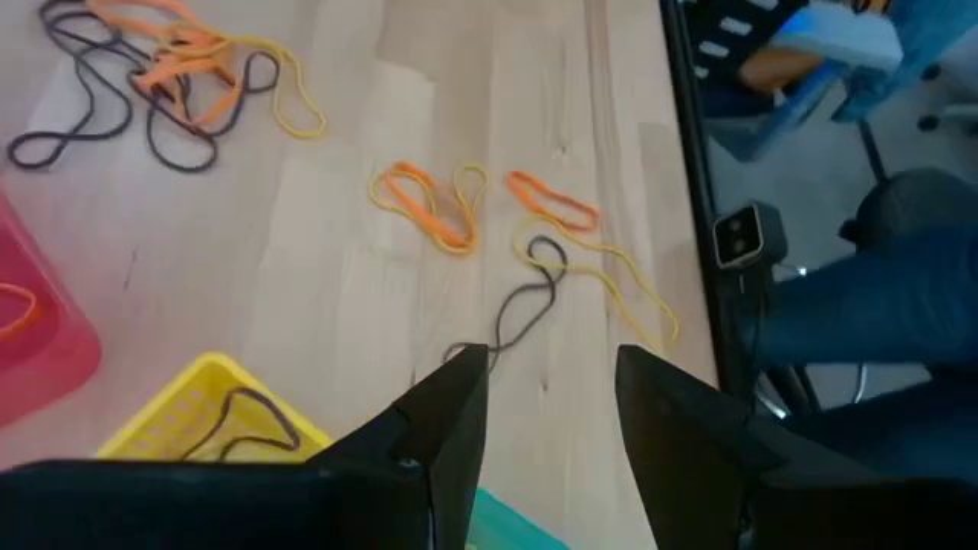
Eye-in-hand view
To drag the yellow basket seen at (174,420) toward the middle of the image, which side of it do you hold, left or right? Right.
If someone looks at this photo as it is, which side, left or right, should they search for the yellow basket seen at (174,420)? Left.
